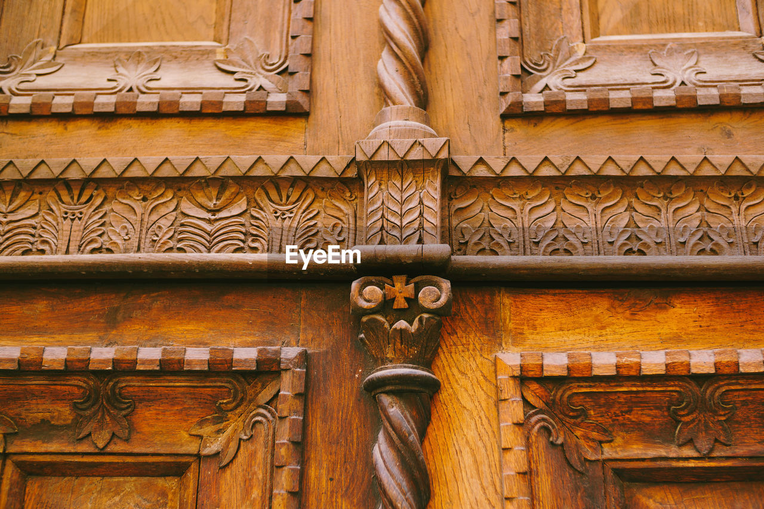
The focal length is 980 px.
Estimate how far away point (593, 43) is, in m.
1.385
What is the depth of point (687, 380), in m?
1.188
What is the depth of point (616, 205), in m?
1.266
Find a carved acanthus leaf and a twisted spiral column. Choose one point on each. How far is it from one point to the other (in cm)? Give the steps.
Carved acanthus leaf: at (564, 426), depth ~ 119.1 cm
Twisted spiral column: at (401, 433), depth ~ 113.0 cm
Offset in the image plane ~ 19.8 cm
Depth offset = 119.1 - 113.0 = 6.1 cm
Straight-line distance = sqrt(offset in the image plane**2 + depth offset**2) = sqrt(19.8**2 + 6.1**2) = 20.7 cm
